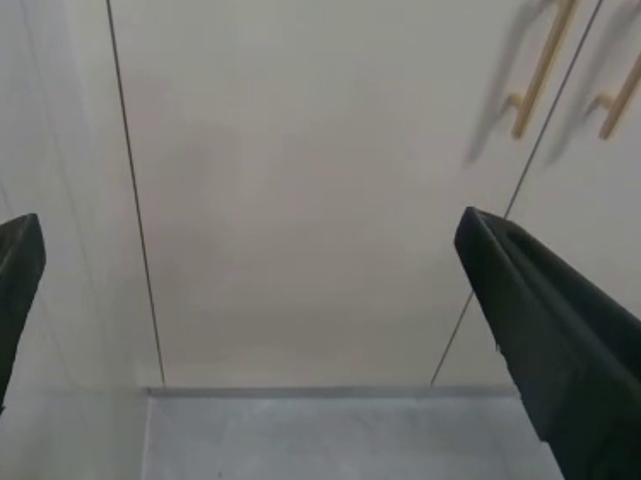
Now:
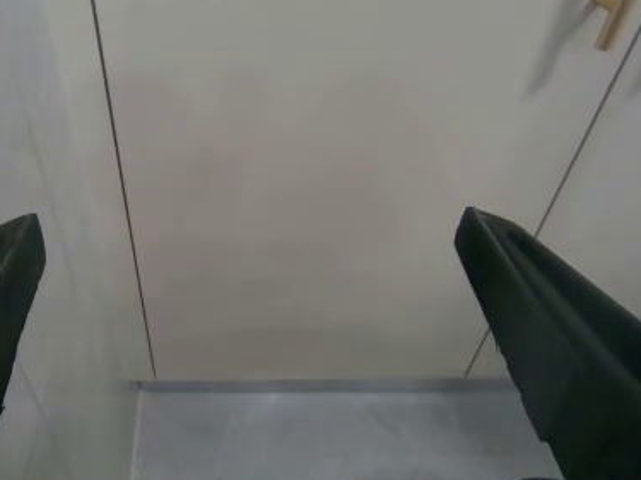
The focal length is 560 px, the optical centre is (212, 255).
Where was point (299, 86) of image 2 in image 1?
[283, 159]
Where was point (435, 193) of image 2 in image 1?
[396, 238]
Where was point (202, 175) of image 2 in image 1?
[205, 224]
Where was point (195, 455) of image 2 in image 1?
[199, 453]
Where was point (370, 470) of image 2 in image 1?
[350, 466]
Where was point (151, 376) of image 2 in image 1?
[159, 378]
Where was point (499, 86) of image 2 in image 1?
[442, 159]
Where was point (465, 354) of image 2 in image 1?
[432, 363]
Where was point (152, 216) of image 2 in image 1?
[164, 255]
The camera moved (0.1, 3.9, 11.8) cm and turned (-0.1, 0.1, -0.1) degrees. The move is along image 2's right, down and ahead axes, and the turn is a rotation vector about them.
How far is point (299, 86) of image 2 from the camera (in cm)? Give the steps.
Match in image 1: (283, 159)
Lens distortion: small
With the camera's turn undone = (283, 159) rotated by (0.1, -0.1, 0.1) degrees = (282, 158)
Shift in y = 158 − 86 = 72 px
Pixels from centre = 158 − 255 = -97 px
Depth = (focal length × move down − pixels from centre × move ahead) / shift = (560 × 3.9 − (-97) × 11.8) / 72 = (2184 − (-1144.6)) / 72 = 3328.6 / 72 = 46.2 cm
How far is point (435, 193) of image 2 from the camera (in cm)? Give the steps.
Match in image 1: (396, 238)
Lens distortion: small
With the camera's turn undone = (396, 238) rotated by (0.1, -0.1, 0.1) degrees = (395, 237)
Shift in y = 237 − 193 = 44 px
Pixels from centre = 237 − 255 = -18 px
Depth = (focal length × move down − pixels from centre × move ahead) / shift = (560 × 3.9 − (-18) × 11.8) / 44 = (2184 − (-212.4)) / 44 = 2396.4 / 44 = 54.5 cm
